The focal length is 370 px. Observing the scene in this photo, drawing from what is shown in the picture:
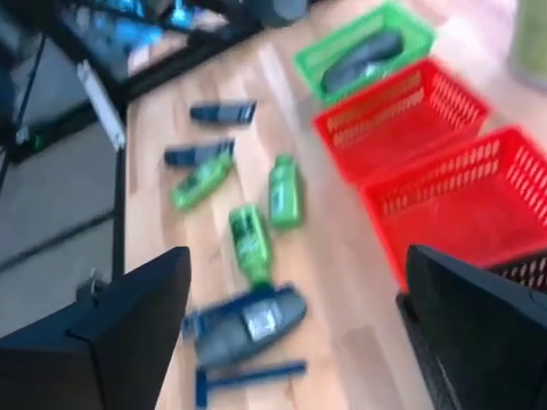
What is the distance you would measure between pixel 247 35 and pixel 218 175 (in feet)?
1.066

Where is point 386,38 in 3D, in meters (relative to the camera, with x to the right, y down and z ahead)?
(0.146, -0.216, 0.478)

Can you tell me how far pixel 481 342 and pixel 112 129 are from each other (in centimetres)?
67.6

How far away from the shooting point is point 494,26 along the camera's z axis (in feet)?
1.561

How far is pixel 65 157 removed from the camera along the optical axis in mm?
2385

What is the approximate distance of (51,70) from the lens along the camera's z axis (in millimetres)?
3222

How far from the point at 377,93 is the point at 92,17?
49.9 centimetres

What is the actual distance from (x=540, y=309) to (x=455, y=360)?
25mm

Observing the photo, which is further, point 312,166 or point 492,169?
point 312,166

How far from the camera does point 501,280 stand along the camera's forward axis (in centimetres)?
8.1

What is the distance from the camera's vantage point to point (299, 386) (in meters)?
0.338

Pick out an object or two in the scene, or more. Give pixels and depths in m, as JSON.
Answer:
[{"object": "green basket", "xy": [366, 46], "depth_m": 0.480}]

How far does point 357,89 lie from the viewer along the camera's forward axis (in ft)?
1.441

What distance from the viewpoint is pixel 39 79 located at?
3211 millimetres

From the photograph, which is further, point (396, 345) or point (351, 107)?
point (351, 107)

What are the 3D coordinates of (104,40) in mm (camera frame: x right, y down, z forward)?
(-323, -314, 700)

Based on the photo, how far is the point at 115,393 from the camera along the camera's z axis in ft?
0.213

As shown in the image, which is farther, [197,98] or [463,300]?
[197,98]
